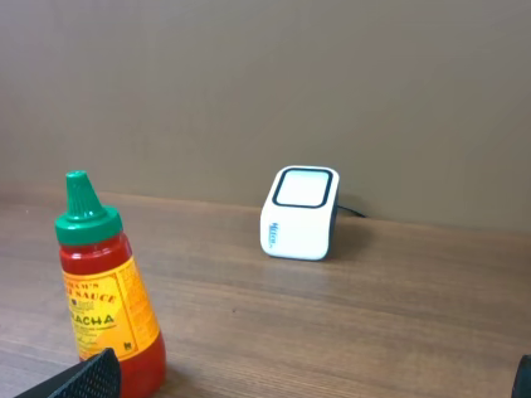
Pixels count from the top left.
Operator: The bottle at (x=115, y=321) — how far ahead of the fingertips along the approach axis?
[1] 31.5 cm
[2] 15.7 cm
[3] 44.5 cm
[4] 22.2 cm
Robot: [2] 15.7 cm
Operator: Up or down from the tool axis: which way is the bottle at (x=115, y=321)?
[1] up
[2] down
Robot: [2] down
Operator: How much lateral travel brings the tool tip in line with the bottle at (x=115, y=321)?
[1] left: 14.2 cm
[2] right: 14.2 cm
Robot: [1] left: 14.2 cm
